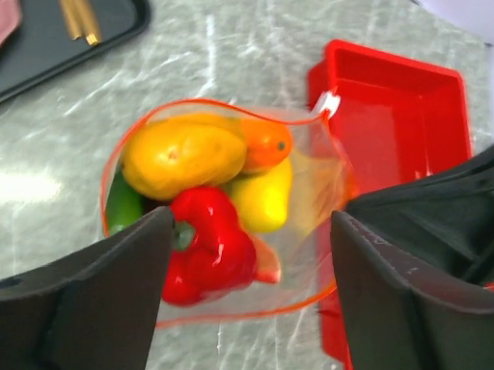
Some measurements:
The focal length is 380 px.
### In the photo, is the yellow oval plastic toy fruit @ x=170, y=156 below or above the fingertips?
In the photo, the yellow oval plastic toy fruit @ x=170, y=156 is above the fingertips.

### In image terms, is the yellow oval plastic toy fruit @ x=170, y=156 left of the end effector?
Yes

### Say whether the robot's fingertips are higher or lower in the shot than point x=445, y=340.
The robot's fingertips are higher in the shot.

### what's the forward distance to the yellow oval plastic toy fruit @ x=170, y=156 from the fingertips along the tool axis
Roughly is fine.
8 cm along the approach axis.

